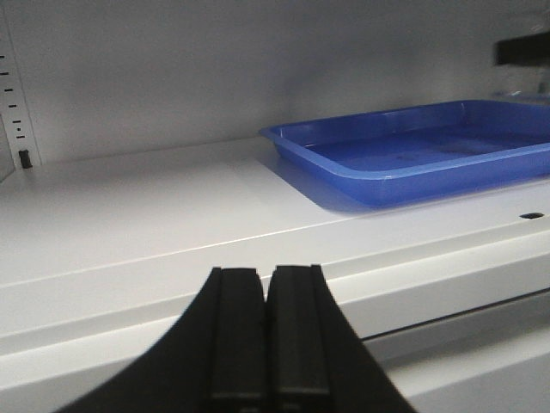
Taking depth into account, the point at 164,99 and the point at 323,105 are 24 cm apart.
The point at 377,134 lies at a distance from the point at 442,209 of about 26 cm.
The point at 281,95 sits 64 cm from the camera.
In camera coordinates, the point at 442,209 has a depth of 31 cm.
